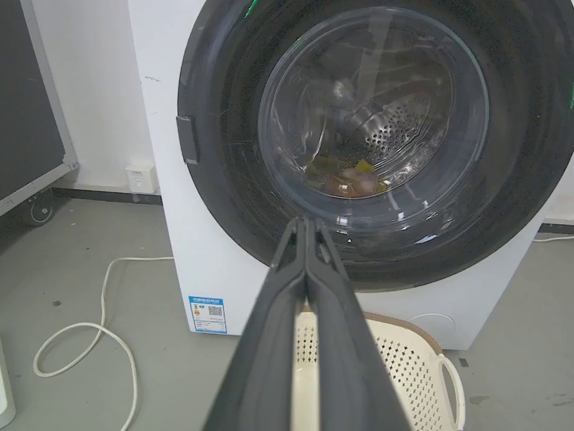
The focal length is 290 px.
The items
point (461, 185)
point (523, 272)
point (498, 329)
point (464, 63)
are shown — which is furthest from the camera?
point (523, 272)

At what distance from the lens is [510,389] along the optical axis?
1.870 feet

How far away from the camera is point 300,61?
0.371 metres

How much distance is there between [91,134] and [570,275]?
5.417 feet

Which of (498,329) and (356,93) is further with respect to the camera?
(498,329)

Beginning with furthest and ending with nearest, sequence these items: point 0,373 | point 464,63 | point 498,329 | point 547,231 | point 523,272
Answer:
point 547,231, point 523,272, point 498,329, point 0,373, point 464,63

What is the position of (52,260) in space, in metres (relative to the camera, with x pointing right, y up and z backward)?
(-0.694, -0.132, -0.903)

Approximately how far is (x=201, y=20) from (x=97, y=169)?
996mm

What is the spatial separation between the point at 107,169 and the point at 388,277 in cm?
107.8

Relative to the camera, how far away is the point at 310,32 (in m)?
0.345

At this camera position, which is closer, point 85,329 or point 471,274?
point 471,274

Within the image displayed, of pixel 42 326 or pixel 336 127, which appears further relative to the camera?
pixel 42 326

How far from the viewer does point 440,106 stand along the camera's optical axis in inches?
15.18

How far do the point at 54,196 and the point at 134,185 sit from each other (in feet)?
1.221

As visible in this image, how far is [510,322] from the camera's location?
0.706 metres

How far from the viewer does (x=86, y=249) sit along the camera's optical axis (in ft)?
3.101

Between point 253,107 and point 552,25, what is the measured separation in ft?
1.142

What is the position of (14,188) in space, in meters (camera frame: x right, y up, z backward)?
(-0.790, 0.077, -0.876)

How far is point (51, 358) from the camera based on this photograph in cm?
63.8

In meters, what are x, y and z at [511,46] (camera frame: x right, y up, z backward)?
(0.246, 0.187, -0.292)

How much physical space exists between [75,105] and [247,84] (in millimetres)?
913

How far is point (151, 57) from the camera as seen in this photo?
37.0 centimetres

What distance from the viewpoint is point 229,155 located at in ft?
1.328
